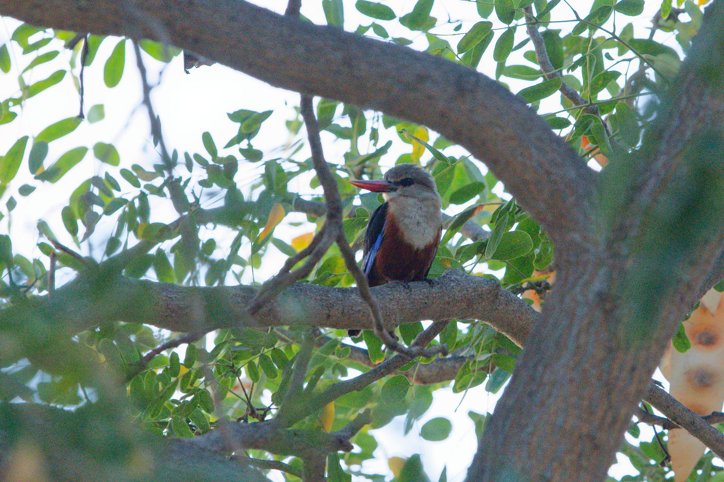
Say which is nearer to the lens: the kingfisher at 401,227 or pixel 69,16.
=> Should be pixel 69,16.
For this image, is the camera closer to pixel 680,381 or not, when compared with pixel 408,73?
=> No.
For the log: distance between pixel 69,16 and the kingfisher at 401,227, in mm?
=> approx 532 millimeters
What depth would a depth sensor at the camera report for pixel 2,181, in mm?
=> It's about 852 millimeters away.
